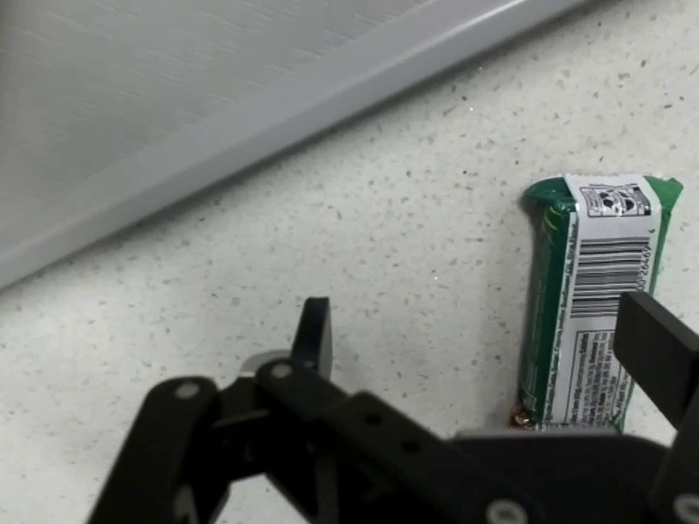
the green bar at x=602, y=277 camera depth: 18.9 centimeters
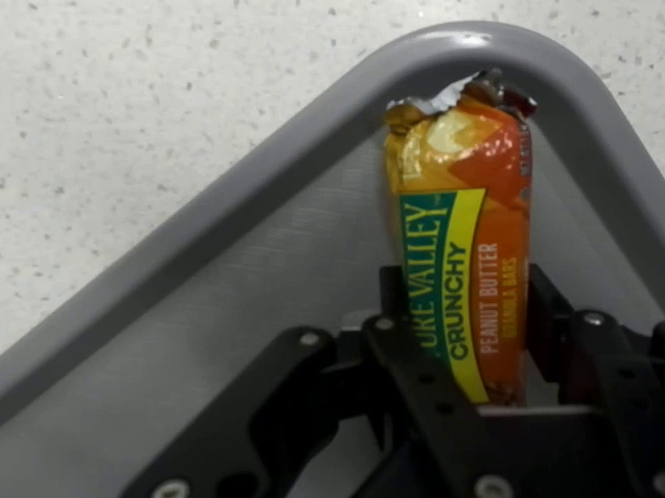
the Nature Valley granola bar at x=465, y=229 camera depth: 14.0 centimeters
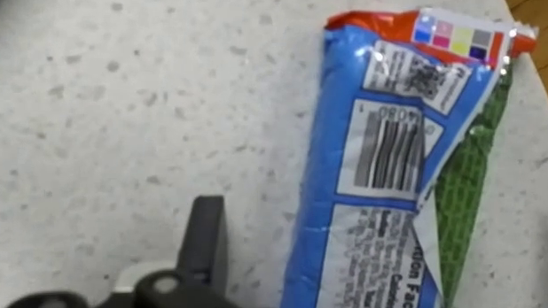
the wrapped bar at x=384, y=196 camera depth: 15.7 centimeters
